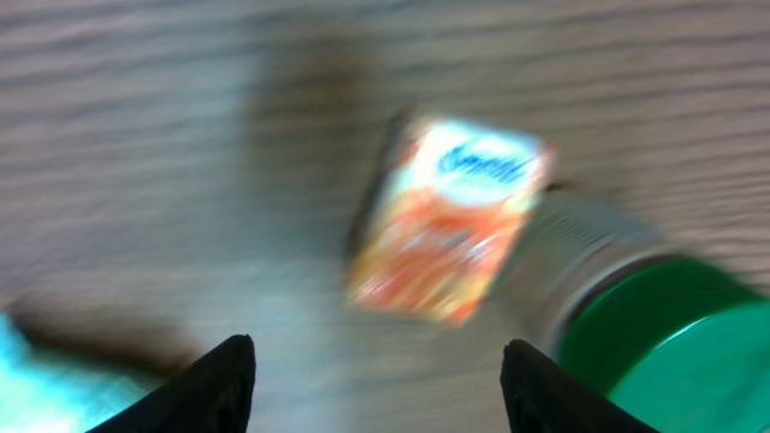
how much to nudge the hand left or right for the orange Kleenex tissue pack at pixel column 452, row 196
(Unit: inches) right by 0.9 in
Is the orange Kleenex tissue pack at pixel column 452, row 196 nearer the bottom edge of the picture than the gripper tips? no
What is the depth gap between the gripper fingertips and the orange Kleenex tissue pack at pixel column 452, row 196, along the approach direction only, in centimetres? 5.0 cm
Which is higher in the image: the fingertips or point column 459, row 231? point column 459, row 231
